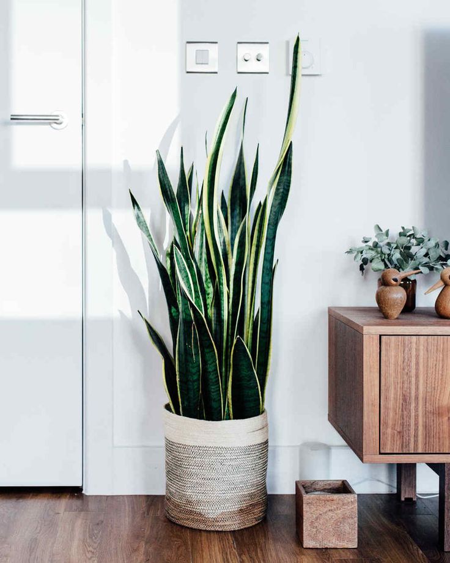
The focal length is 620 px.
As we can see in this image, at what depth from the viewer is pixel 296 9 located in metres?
1.80

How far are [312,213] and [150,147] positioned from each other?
514mm

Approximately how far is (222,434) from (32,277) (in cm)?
74

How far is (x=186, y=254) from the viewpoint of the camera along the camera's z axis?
1553 millimetres

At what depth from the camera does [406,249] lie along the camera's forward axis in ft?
5.51

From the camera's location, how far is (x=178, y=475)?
1586mm

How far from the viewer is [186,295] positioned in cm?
151

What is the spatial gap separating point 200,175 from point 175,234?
25cm

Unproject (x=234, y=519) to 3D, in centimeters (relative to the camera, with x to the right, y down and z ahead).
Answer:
(2, 61, 156)

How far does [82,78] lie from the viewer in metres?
1.79

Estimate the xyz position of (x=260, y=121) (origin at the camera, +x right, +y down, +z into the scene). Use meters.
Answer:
(0.10, -0.47, 1.81)

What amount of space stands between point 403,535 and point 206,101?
50.9 inches

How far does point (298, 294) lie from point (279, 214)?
1.06 feet

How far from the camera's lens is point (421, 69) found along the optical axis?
5.94 ft

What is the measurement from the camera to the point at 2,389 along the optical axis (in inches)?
71.7

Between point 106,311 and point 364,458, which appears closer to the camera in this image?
point 364,458

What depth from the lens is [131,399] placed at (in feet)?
6.00

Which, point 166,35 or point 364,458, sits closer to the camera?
point 364,458

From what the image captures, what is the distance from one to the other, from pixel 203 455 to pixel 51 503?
0.52 m

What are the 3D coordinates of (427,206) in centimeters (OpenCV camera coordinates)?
(60, -22, 182)
